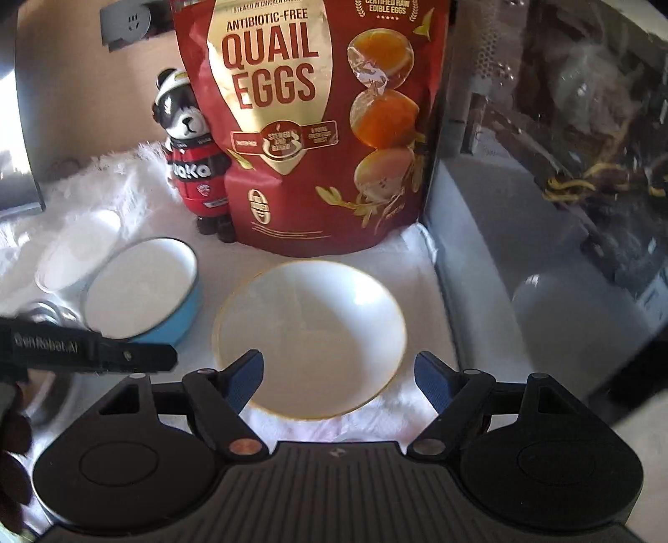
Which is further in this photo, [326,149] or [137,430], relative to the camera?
[326,149]

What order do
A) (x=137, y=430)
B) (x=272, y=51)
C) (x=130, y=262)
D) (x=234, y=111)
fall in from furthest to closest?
(x=130, y=262)
(x=234, y=111)
(x=272, y=51)
(x=137, y=430)

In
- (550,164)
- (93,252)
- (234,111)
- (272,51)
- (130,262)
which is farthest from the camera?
(93,252)

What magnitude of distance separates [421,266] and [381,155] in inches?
5.02

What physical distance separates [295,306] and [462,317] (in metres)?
0.151

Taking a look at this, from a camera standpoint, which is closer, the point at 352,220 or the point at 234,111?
the point at 234,111

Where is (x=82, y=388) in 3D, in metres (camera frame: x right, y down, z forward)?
(-0.226, 0.093, 0.199)

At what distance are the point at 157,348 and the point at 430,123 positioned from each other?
1.154 feet

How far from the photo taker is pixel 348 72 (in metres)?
0.257

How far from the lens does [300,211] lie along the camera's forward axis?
0.331 m

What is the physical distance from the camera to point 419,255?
346mm

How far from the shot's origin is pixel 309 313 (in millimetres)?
290

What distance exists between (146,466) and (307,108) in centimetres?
29.6

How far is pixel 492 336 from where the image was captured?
0.199 m

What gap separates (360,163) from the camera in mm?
313

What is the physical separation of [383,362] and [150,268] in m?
0.261

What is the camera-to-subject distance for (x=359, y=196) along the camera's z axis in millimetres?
337

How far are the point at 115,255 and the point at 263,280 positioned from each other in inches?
7.31

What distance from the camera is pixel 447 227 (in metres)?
0.312

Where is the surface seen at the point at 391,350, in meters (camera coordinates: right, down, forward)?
(0.043, 0.051, 0.234)

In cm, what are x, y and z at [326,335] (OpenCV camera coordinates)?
(-0.9, 4.8, 28.8)

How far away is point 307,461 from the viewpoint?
5.2 centimetres

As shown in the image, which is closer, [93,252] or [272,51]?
[272,51]
